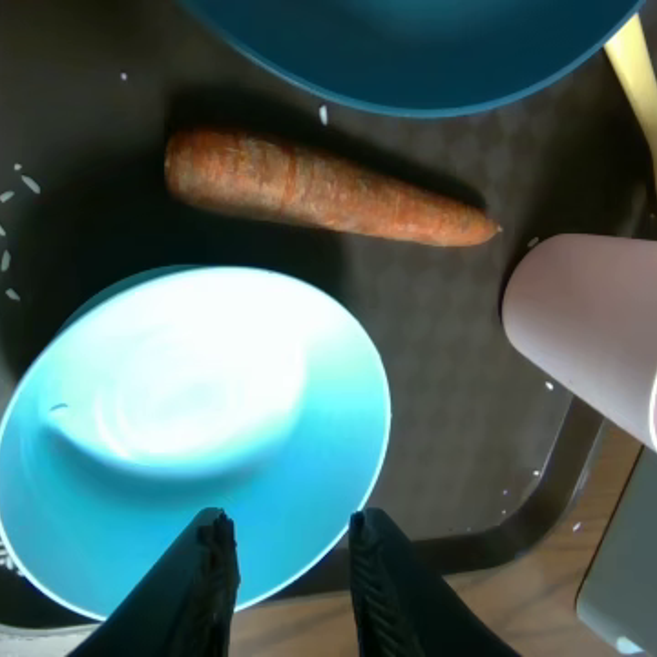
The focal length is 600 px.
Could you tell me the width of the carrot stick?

approx. 0.022 m

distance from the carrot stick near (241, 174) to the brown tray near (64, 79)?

approx. 0.057 m

